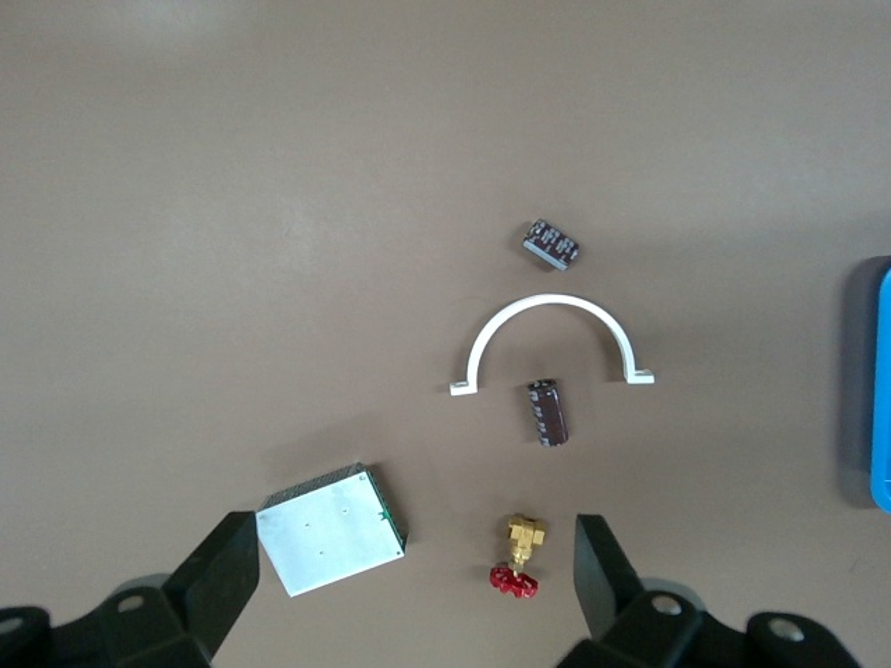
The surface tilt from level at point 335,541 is 0°.
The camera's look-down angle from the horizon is 81°.
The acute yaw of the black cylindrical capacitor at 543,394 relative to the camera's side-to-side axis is 75°.
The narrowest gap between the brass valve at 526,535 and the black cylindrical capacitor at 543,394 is 89 millimeters.
